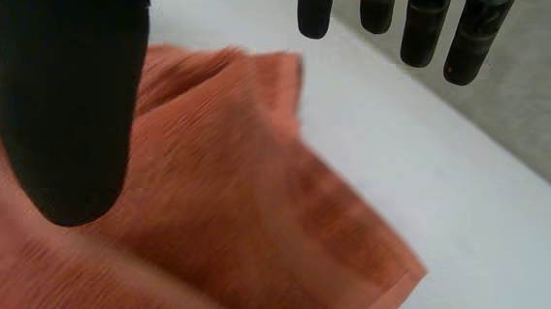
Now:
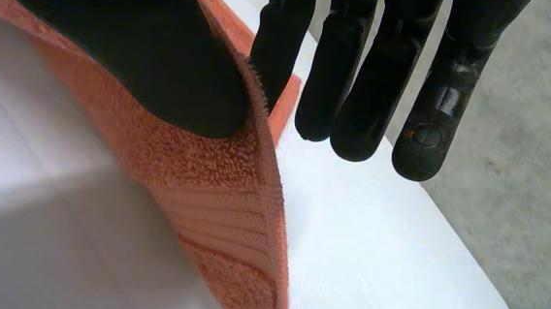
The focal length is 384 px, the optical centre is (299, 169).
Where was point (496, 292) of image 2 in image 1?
out of view
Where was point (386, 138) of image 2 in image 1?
out of view
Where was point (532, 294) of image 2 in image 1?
out of view
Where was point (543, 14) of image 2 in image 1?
out of view
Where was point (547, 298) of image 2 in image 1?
out of view
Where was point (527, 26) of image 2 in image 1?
out of view
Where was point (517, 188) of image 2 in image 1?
out of view
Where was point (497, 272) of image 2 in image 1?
out of view
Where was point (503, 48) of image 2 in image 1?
out of view
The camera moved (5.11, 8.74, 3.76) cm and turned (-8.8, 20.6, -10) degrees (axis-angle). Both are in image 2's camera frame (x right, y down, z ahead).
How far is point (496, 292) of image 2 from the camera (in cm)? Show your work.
In image 1: out of view, so can't triangulate
Depth ≈ 60.9 cm
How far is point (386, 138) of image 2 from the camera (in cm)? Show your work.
In image 1: out of view, so can't triangulate
Depth ≈ 64.5 cm
